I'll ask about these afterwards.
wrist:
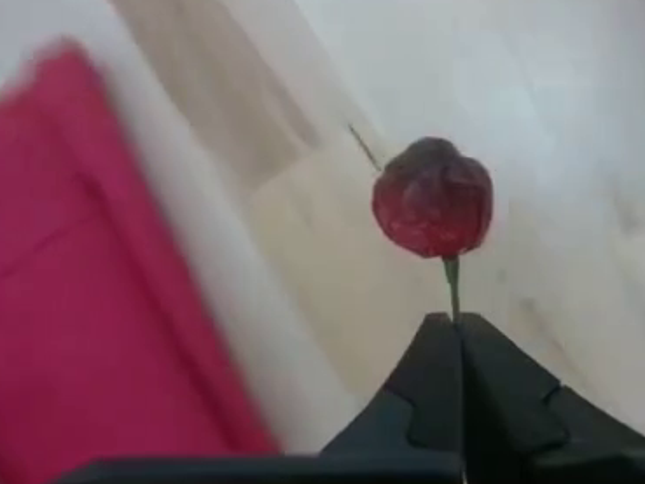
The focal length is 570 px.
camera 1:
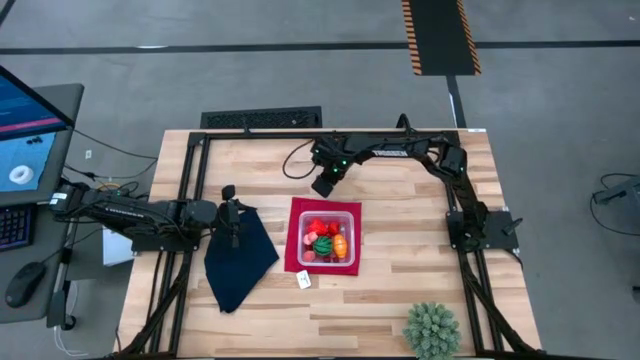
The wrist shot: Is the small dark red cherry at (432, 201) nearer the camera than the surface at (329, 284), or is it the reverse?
The small dark red cherry at (432, 201)
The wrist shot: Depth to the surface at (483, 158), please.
~13.1 centimeters
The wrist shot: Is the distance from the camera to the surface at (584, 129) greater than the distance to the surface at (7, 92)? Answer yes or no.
No
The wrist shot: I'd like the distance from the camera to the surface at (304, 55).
~14.2 centimeters
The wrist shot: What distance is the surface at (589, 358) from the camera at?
~12.6 centimeters
